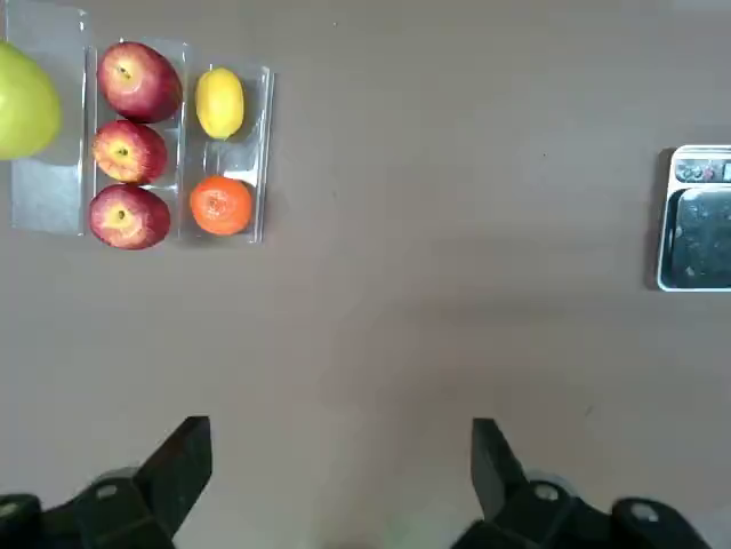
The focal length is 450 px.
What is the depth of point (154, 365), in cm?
66.6
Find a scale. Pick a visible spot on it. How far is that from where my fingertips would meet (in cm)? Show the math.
Where the fingertips would meet: pixel (344, 424), depth ≈ 15.6 cm
Scale: pixel (696, 217), depth ≈ 61.4 cm
Forward = object depth - fingertip depth = 61.4 - 15.6 = 45.8 cm
Right of the fingertips ≈ 46.8 cm
Down from the fingertips ≈ -13.9 cm
Total distance = √(forward² + right² + down²) = √(45.8² + 46.8² + (-13.9)²) = 66.9 cm
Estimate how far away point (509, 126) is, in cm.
61.3
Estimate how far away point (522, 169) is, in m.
0.623
